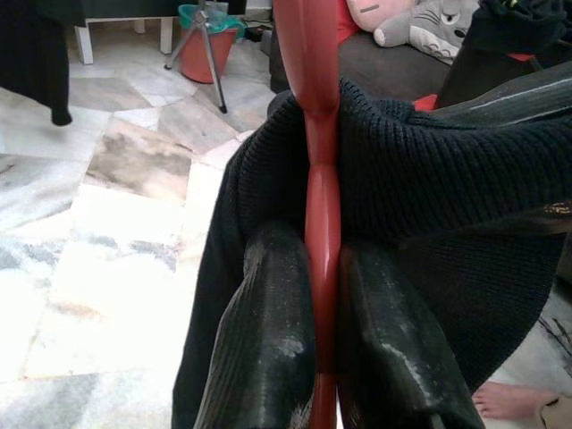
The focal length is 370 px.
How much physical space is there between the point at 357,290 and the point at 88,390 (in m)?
0.806

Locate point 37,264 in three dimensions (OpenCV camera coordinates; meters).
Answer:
(-0.572, 0.112, 0.816)

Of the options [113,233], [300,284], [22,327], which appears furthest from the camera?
[113,233]

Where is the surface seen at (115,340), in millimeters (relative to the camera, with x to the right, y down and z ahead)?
(-366, 264, 757)

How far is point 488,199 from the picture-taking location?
68mm

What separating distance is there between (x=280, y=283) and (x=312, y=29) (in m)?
0.047

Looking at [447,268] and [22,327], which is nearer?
[447,268]

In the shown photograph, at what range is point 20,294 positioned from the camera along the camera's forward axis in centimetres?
76.6

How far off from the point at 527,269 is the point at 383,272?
55 mm

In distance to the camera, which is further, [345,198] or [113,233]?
[113,233]

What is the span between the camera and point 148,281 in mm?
860

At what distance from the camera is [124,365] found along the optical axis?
73.2 cm

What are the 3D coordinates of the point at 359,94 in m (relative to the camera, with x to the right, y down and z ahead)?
(0.016, -0.028, 0.084)

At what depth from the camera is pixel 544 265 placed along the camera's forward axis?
0.097 meters

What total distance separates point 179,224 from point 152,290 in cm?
20.6

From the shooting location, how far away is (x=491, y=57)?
2.669 ft

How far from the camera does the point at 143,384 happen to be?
28.32 inches

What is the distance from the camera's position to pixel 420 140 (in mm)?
70

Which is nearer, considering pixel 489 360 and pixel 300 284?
pixel 300 284

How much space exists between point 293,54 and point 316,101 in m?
0.010

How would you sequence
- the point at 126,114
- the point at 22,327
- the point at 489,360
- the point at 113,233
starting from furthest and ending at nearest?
the point at 126,114
the point at 113,233
the point at 22,327
the point at 489,360

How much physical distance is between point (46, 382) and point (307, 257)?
819 mm

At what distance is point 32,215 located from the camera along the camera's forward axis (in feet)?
2.912
